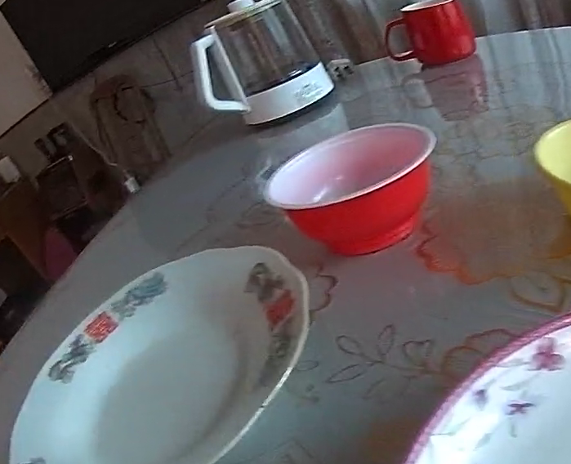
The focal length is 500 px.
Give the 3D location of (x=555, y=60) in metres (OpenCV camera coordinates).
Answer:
(0.315, -0.232, 0.528)

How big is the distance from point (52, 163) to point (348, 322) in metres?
2.755

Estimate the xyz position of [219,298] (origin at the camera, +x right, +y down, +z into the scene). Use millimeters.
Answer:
(-41, 41, 309)

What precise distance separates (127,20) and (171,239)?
195.8 centimetres

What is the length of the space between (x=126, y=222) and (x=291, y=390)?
1.432 ft

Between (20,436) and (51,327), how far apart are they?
0.746ft

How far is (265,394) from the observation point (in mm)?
198

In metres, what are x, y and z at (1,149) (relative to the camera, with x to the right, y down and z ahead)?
(-1.740, -0.629, 2.780)

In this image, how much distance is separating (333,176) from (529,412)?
9.38 inches

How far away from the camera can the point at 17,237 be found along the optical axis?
273.6 cm

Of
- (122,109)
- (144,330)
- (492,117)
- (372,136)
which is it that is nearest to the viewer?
(144,330)

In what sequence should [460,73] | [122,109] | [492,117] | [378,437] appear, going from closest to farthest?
[378,437], [492,117], [460,73], [122,109]

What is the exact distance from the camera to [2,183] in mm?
2876

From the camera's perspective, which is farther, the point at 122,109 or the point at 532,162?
the point at 122,109

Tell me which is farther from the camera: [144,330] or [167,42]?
[167,42]

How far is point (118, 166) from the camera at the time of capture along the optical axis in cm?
253.5

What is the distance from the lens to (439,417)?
162mm

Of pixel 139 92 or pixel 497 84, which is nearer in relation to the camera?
pixel 497 84

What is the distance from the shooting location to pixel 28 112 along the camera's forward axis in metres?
2.565

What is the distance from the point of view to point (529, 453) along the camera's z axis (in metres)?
0.154

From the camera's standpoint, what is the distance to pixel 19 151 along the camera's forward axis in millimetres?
2747

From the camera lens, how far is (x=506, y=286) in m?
0.246

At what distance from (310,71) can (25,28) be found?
2.226m
